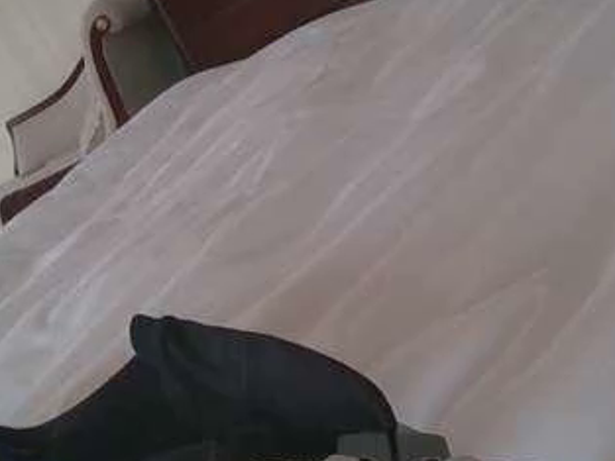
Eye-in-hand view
farther target (the surface at (x=490, y=391), the surface at (x=274, y=126)) - The surface at (x=274, y=126)
camera-to-surface at (x=584, y=126) distance - 461mm
the surface at (x=105, y=26) compared to the surface at (x=382, y=4), nearer - The surface at (x=382, y=4)
distance from the surface at (x=366, y=310) to the surface at (x=382, y=4) - 998mm
viewer distance to the surface at (x=287, y=50) - 1284mm
range to the surface at (x=366, y=310) - 395mm
